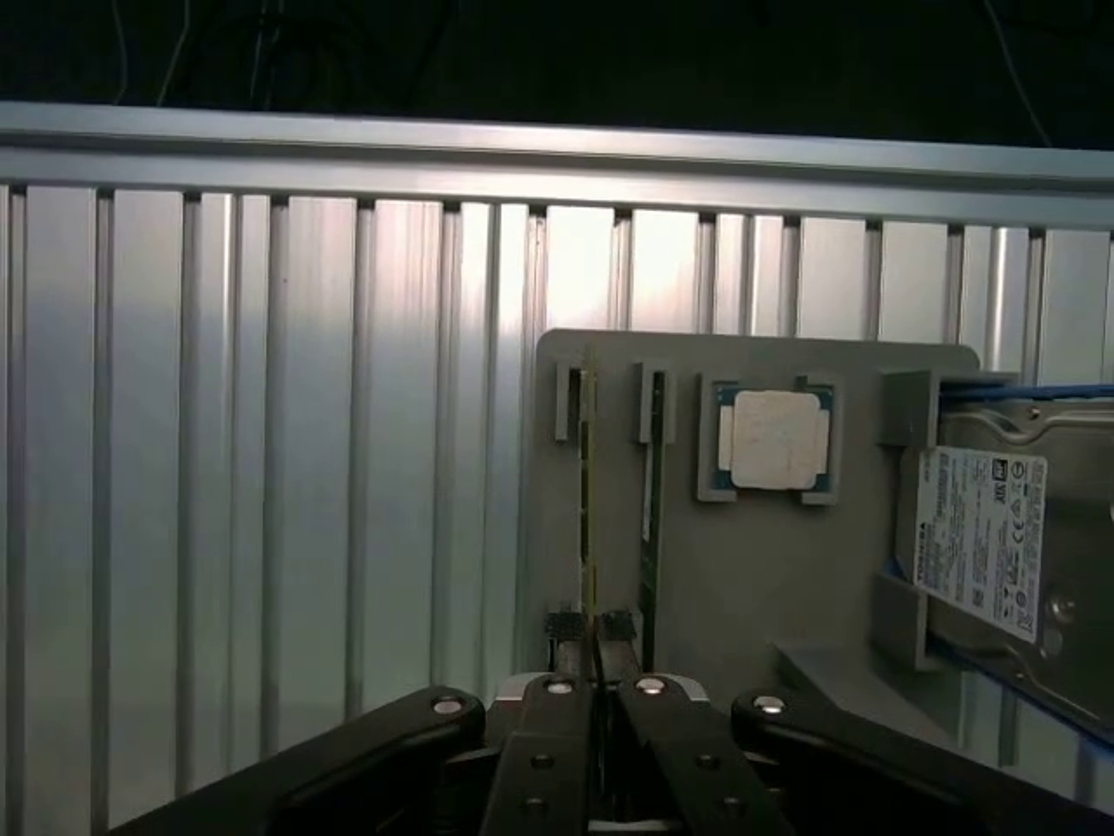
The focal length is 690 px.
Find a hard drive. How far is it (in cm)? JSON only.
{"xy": [982, 540], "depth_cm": 25.0}
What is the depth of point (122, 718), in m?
0.319
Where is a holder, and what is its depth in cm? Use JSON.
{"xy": [747, 573], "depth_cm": 31.6}
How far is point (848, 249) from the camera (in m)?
0.322
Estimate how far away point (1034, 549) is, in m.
0.224
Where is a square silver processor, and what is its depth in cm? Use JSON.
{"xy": [777, 434], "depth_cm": 30.2}
